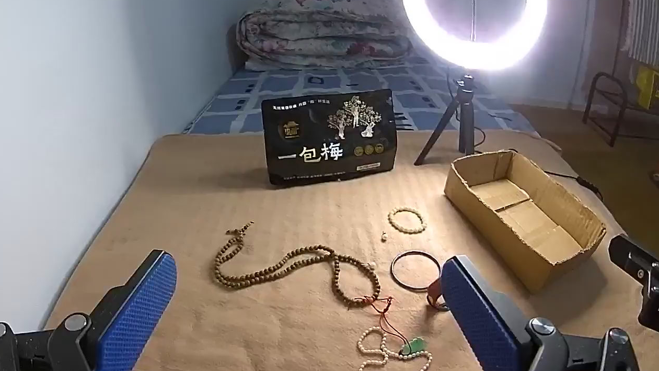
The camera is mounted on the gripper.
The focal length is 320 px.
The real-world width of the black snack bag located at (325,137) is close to 15 centimetres.
